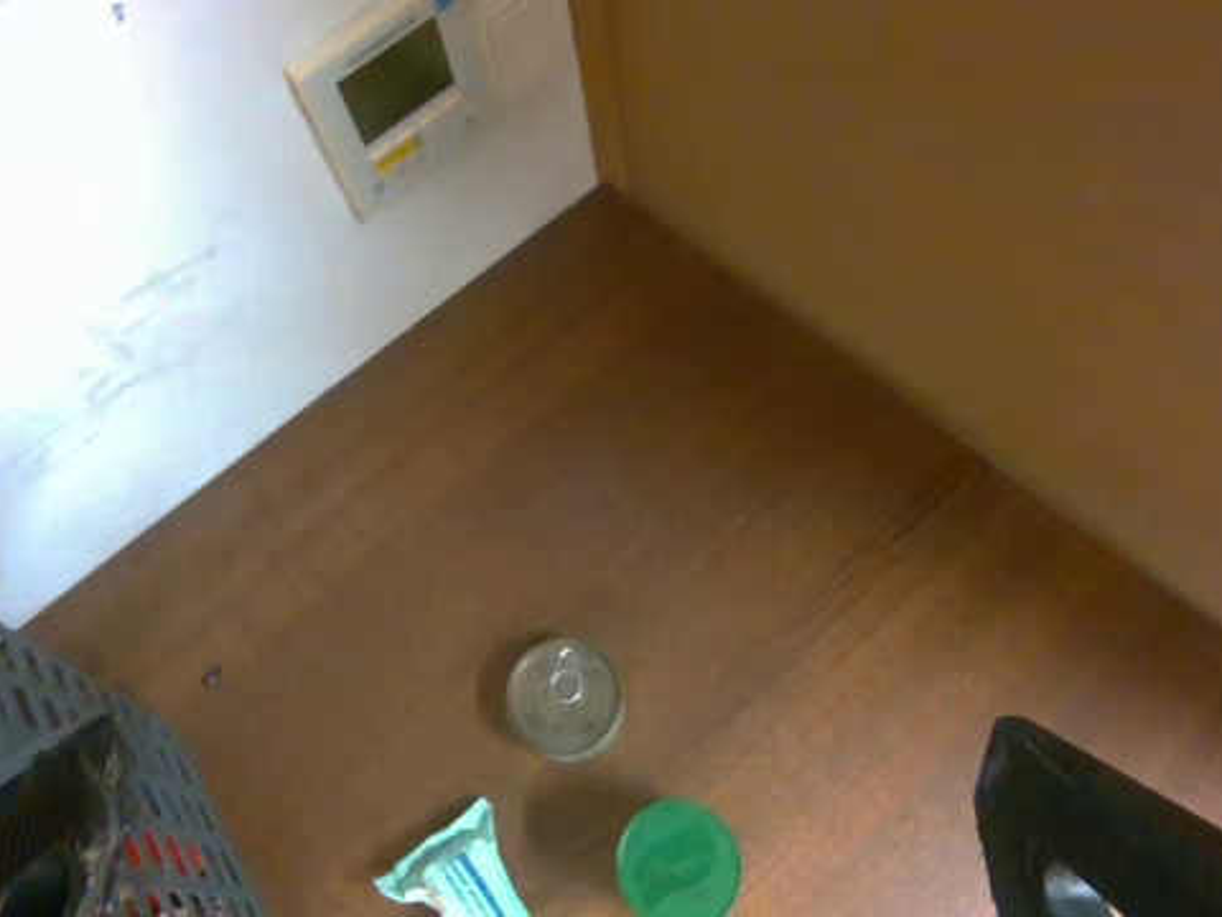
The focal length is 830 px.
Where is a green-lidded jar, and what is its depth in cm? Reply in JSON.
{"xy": [678, 844], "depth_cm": 43.7}
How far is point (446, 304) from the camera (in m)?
0.736
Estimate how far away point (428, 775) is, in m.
0.551
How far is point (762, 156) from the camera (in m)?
0.586
